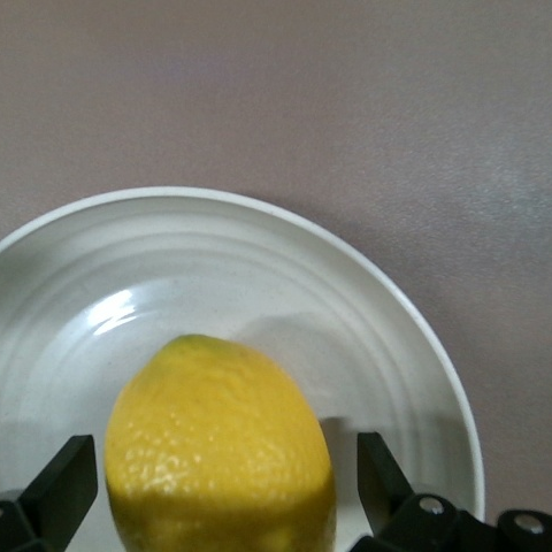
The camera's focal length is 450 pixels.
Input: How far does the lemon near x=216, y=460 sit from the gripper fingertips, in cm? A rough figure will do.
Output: 6cm.
